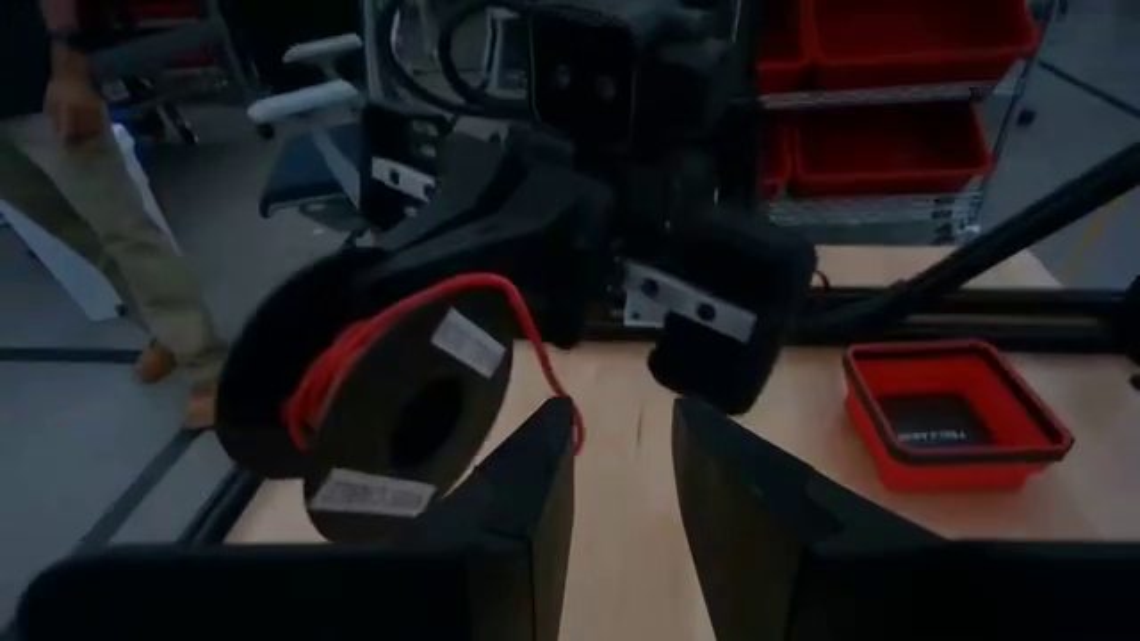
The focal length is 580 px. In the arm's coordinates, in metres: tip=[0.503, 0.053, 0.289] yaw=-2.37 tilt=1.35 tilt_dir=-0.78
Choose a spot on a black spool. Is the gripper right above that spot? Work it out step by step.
Black spool: pixel (401, 401)
Spot straight below the gripper: below the image
Error right in the image ~ -0.051 m
Error up in the image ~ 0.022 m
Image right, in the arm's axes = (cos(yaw), sin(yaw)) = (cos(-2.37), sin(-2.37)) = (-0.717, -0.697)
Image up, in the arm's axes = (-sin(yaw), cos(yaw)) = (0.697, -0.717)
Move = error right * image right + error up * image up = -0.051 * (-0.717, -0.697) + 0.022 * (0.697, -0.717) = (0.052, 0.020) m
Target = tip + move = (0.503, 0.053) + (0.052, 0.020) = (0.555, 0.073) m
Length of the move = sqrt(0.052**2 + 0.020**2) = 0.056 m
Lined up (within 0.02 m)? 0.056 >= 0.02, so no
